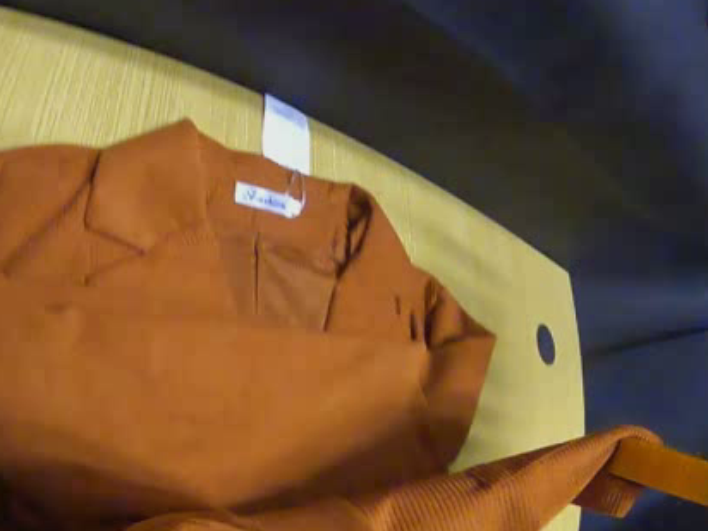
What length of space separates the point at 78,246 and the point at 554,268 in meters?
0.653

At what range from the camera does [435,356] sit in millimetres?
464

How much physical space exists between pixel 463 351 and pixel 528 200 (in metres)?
0.223

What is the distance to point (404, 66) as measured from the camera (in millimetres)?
390

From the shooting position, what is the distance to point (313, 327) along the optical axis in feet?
1.277

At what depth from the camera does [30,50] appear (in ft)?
1.065

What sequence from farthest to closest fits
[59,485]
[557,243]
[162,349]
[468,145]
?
[557,243], [468,145], [162,349], [59,485]

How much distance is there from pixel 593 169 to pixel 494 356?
0.809 feet

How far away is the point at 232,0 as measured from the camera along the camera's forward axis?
327 millimetres

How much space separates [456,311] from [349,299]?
0.421 feet

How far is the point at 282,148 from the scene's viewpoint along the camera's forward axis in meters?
0.448

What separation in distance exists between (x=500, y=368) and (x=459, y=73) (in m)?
0.355

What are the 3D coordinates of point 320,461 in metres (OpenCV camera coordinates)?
(-0.016, 0.144, 0.341)

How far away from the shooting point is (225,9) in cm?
33.5

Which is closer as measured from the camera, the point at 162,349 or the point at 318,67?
the point at 162,349

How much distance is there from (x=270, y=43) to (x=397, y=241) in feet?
0.706

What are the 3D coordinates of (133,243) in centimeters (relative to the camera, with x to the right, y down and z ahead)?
(-12.7, -1.7, 30.2)

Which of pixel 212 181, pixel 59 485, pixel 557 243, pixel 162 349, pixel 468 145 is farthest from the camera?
pixel 557 243

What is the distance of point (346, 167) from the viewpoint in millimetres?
493

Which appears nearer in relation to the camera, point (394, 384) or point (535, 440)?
point (394, 384)

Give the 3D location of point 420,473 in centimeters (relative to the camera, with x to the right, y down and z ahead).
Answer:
(6.2, 17.9, 40.6)

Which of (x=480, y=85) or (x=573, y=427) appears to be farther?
(x=573, y=427)

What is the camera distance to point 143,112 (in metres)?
0.373
